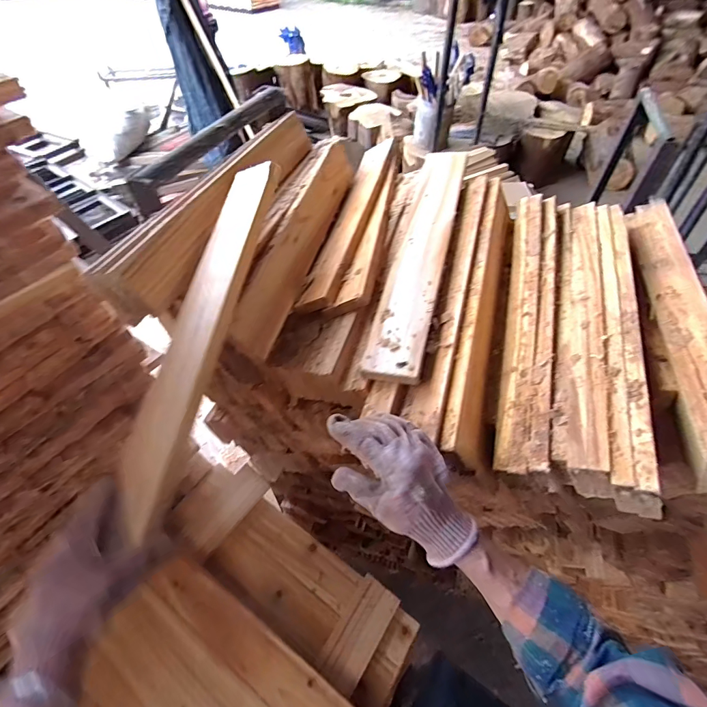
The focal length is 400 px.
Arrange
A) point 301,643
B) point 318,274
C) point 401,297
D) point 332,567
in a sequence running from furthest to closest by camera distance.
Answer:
point 332,567 > point 301,643 > point 318,274 > point 401,297

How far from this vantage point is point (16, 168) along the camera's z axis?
0.411 metres

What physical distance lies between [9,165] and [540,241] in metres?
0.700

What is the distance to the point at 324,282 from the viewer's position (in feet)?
1.938

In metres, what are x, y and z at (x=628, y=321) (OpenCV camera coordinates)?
(0.362, -0.042, 0.523)

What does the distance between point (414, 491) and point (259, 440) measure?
19.59 inches

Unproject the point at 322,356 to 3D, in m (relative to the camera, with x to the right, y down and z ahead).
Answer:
(-0.042, 0.004, 0.540)

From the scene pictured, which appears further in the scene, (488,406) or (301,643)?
(301,643)

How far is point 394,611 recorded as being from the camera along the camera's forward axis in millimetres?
705

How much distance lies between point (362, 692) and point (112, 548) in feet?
1.808

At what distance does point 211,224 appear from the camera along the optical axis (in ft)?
1.874

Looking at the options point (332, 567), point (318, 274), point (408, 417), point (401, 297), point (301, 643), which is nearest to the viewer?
point (408, 417)

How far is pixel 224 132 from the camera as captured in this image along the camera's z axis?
69.2 cm

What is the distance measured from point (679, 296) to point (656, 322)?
0.060 m

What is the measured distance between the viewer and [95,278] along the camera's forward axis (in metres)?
0.474

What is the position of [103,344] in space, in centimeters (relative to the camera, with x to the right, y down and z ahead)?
(-37.2, -1.4, 59.2)

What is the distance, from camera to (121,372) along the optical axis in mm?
622

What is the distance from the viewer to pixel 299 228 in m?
0.642

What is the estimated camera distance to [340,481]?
0.398 meters

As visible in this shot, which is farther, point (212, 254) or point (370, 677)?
point (370, 677)

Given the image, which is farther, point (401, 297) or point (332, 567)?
point (332, 567)

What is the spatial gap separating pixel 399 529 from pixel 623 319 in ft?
1.332

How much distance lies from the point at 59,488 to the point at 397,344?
557mm
